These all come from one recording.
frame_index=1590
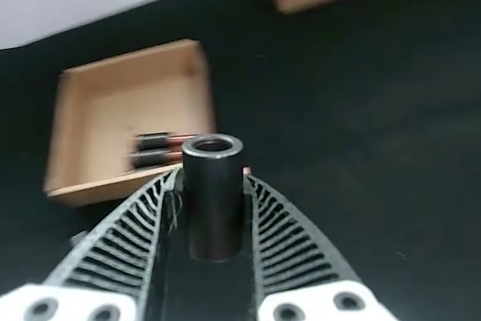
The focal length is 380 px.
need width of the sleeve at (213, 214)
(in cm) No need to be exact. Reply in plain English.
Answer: Around 2 cm, I'd say.
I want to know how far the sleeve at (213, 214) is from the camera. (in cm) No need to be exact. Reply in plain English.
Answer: About 12 cm from the camera.
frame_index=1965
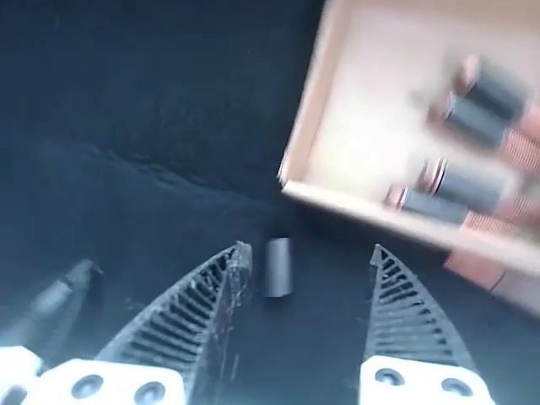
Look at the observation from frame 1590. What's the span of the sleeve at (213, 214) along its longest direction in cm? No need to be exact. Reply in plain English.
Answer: My estimate is 4 cm.
